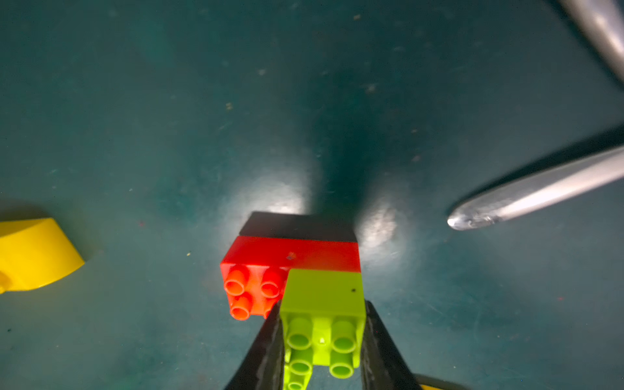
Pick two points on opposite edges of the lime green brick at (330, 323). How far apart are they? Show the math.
Physical size ≈ 3.0 cm
Opposite edges: (282, 321), (364, 326)
Size in pixels = √((364 − 282)² + (326 − 321)²) = 82 px
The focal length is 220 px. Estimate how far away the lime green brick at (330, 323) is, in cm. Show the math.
Depth = focal length × physical size ÷ size in pixels = 220 × 3.0 ÷ 82 = 8.0 cm
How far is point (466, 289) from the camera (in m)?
0.12
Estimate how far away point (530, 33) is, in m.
0.07
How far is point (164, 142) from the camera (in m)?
0.10
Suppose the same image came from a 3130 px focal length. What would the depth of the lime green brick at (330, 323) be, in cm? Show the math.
Depth = focal length × physical size ÷ size in pixels = 3130 × 3.0 ÷ 82 = 114.5 cm
